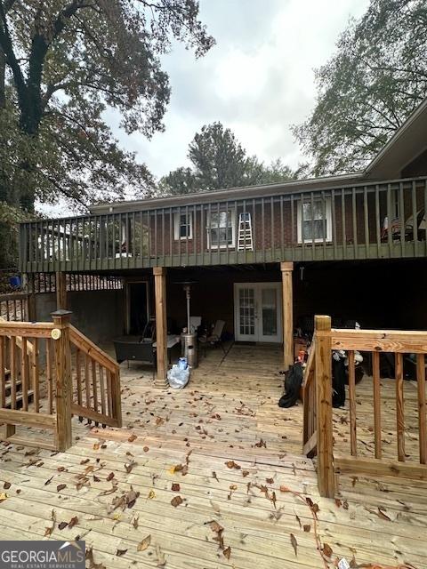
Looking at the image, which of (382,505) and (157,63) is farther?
(157,63)

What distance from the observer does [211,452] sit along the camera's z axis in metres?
2.42

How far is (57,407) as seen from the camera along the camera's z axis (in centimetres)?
234

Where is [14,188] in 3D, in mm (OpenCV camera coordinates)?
(-7210, -3468, 9312)

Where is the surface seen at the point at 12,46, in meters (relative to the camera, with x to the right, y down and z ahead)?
(-8.60, -10.20, 11.01)

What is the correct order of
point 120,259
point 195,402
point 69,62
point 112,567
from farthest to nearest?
point 69,62
point 120,259
point 195,402
point 112,567

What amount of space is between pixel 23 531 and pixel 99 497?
0.43 meters

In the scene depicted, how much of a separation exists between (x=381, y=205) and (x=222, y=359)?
6236 millimetres

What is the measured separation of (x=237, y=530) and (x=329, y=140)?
16284 mm

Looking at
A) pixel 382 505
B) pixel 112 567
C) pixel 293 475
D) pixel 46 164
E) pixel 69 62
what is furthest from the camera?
pixel 69 62

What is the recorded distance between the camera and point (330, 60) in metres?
12.6

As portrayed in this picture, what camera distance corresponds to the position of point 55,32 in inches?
396

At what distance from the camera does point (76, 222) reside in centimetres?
623

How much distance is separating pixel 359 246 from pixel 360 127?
11834mm

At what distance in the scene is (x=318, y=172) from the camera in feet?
47.9

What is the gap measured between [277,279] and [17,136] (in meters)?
9.92

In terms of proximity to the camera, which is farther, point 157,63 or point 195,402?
point 157,63

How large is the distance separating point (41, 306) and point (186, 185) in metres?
16.3

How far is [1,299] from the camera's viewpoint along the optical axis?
5.66 meters

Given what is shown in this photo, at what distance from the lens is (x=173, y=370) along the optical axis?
5.38 meters

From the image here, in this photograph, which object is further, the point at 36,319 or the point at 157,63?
the point at 157,63

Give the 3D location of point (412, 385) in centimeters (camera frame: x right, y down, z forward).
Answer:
(389, 198, 502)

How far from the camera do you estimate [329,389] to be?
5.82 feet
